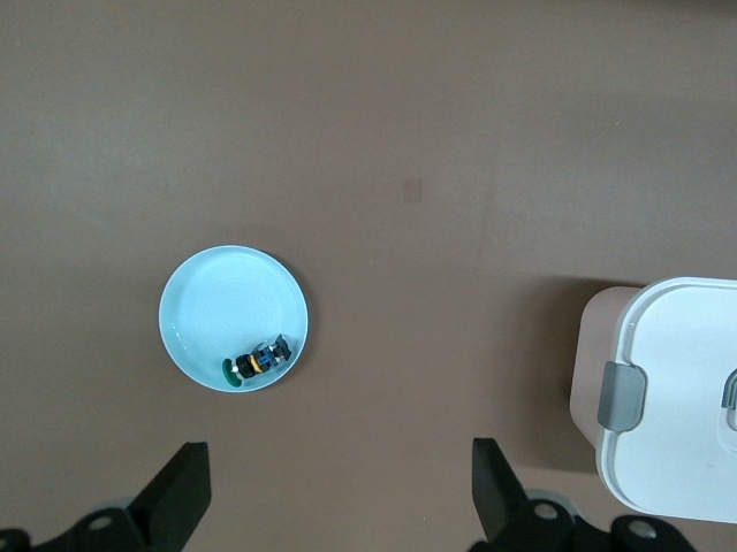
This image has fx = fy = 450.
**how far till the fingertips are even with the light blue plate at <232, 298>
Answer in a sentence.**
Measured along the approach axis, the fingertips are short of the light blue plate at <232, 298> by 40.3 centimeters.

**Test item: indicate whether the light blue plate at <232, 298> is located left or right of the gripper. Answer in a sentence.**
With the gripper as reference, the light blue plate at <232, 298> sits to the left.

